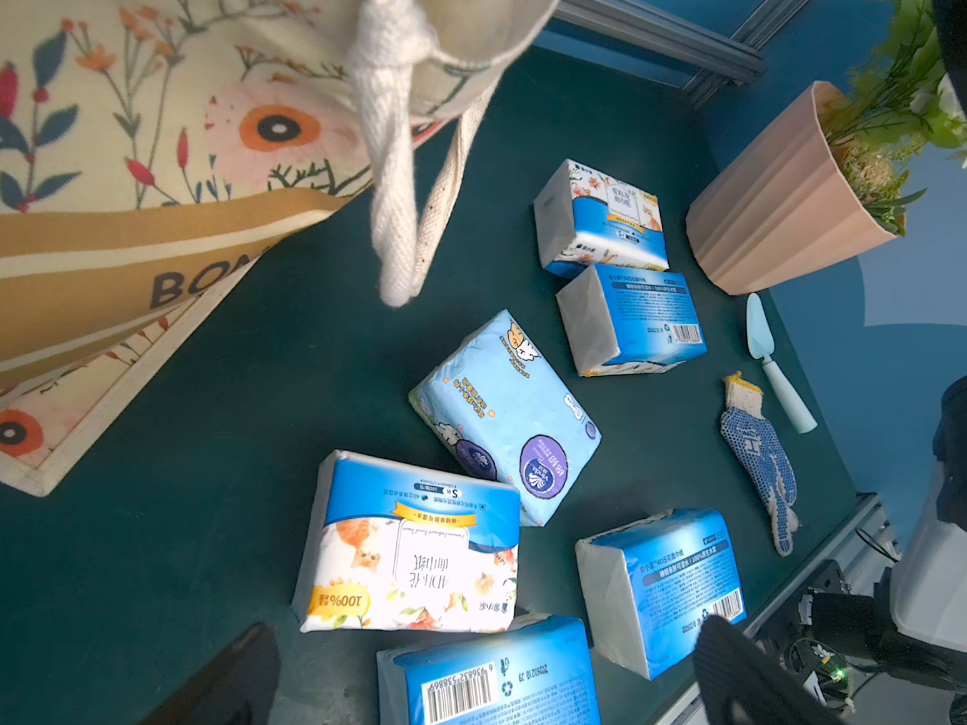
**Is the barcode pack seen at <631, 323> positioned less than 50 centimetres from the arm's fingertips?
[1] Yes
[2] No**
1

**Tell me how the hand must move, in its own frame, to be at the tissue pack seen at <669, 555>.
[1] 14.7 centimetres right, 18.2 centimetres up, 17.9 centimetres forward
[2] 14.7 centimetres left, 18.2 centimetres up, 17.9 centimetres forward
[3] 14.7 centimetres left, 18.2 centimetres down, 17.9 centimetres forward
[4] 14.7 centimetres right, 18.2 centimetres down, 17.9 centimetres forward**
4

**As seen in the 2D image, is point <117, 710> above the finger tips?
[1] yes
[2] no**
2

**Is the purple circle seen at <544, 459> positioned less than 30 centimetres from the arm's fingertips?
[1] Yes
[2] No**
1

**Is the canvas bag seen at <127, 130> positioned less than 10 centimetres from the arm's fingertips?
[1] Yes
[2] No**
2

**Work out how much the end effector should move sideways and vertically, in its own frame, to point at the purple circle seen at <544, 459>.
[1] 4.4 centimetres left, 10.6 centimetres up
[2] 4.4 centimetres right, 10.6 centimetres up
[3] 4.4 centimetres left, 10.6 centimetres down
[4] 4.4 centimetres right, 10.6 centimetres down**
4

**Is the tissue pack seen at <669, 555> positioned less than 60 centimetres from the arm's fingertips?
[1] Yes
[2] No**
1

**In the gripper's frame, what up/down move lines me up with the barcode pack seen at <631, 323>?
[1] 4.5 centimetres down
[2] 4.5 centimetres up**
1

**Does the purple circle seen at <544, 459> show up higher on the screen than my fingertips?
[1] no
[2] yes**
2

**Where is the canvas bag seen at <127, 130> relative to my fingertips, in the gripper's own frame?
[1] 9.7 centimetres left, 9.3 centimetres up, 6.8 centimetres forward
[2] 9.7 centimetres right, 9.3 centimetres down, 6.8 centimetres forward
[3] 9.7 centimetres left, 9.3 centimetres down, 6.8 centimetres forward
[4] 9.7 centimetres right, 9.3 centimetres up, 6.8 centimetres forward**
1

